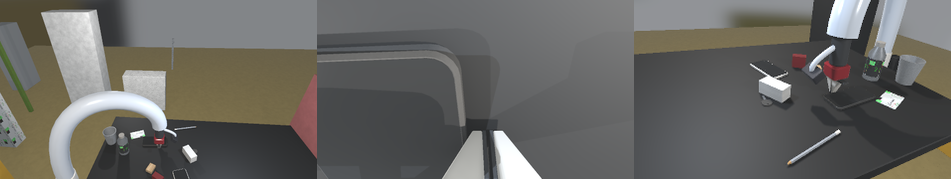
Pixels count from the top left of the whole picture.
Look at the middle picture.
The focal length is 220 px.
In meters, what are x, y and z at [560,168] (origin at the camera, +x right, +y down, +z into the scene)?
(0.045, 0.042, 0.114)

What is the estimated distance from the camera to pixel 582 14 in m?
0.068

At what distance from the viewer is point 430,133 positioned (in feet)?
0.285

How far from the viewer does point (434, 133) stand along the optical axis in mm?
87

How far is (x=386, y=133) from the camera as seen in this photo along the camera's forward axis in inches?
3.43

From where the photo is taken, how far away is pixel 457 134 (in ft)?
0.287

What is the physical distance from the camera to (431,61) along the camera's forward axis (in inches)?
2.69

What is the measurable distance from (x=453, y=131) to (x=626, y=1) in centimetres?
7.3

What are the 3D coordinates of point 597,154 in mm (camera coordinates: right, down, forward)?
(61, 32, 107)

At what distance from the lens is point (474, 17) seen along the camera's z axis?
2.70 inches

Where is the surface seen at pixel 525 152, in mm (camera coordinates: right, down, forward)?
(25, 31, 107)

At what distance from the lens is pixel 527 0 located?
0.216ft

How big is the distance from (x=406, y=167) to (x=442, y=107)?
0.041 m

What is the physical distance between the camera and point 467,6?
67 millimetres
